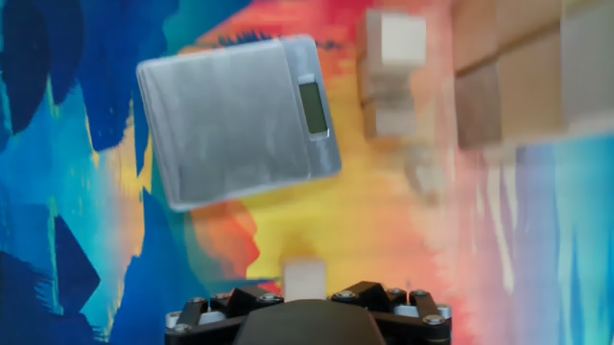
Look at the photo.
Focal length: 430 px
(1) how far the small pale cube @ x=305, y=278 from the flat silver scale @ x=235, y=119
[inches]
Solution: 4.8 inches
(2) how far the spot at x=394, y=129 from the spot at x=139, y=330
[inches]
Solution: 9.1 inches
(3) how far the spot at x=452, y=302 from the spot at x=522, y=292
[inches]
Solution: 2.4 inches
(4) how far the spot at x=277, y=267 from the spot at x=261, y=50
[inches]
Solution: 6.3 inches
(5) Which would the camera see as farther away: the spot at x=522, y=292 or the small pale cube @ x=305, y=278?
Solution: The spot at x=522, y=292
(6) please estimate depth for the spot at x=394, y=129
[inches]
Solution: 12.3 inches
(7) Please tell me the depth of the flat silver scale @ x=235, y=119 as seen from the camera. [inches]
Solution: 12.0 inches
